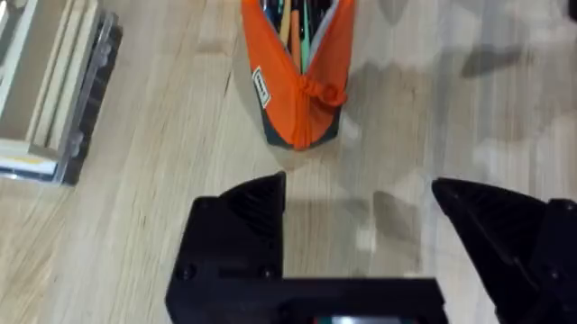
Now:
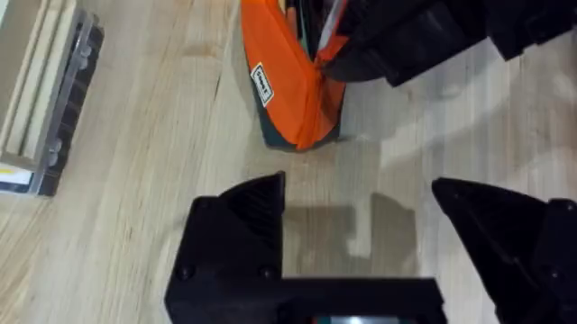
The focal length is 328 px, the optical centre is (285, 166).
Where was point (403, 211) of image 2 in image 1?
[405, 209]
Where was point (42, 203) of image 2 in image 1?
[65, 192]
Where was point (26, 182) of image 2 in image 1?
[51, 171]
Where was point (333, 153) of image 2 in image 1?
[336, 149]
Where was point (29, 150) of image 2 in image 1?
[54, 142]
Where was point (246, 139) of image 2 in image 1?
[254, 134]
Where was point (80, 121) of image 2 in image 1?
[100, 116]
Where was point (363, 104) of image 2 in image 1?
[368, 102]
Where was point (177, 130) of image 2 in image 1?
[188, 125]
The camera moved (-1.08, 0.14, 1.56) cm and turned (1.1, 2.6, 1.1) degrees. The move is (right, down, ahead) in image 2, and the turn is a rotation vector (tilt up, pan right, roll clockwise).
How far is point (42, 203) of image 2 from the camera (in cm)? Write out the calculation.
In image 1: (65, 192)
Lens distortion: small
Corrected for the turn = (65, 192) rotated by (-1.1, -2.6, -1.1) degrees = (43, 204)
Parallax in x = 43 - 42 = 1 px, too small to triangulate
Depth by eye ≈ 32.7 cm
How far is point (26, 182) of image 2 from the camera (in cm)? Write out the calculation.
In image 1: (51, 171)
Lens distortion: small
Corrected for the turn = (51, 171) rotated by (-1.1, -2.6, -1.1) degrees = (28, 182)
Parallax in x = 28 - 26 = 2 px, too small to triangulate
Depth by eye ≈ 29.9 cm
